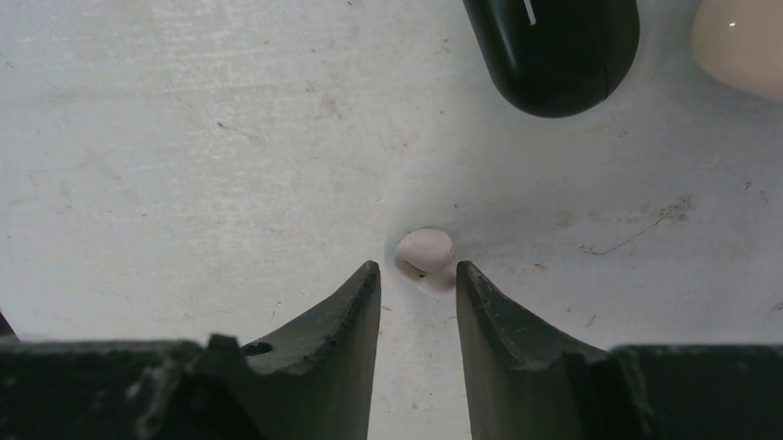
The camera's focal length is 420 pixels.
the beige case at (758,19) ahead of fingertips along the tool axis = 0.022 m
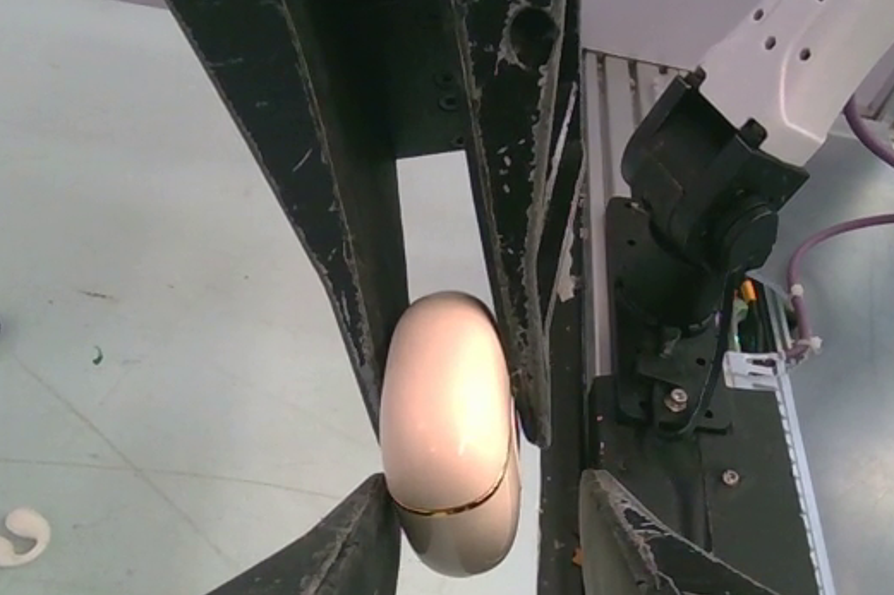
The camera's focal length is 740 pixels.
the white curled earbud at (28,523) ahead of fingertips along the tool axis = 0.088 m
